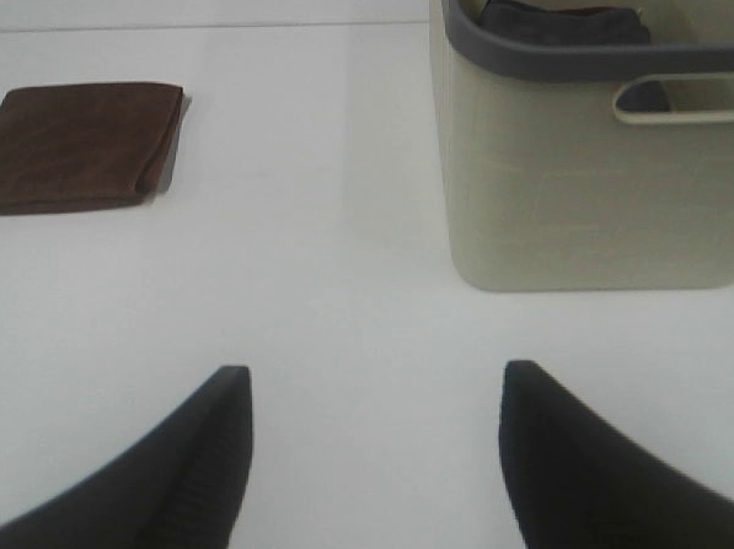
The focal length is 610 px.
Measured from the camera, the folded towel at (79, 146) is 55.1 cm away.
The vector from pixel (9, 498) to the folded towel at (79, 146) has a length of 30.3 cm.
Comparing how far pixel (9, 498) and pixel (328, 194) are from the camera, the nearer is pixel (9, 498).
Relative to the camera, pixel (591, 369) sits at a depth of 42.4 cm.
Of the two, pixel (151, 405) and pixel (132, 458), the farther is pixel (151, 405).
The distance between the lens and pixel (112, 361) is 43.9 cm.
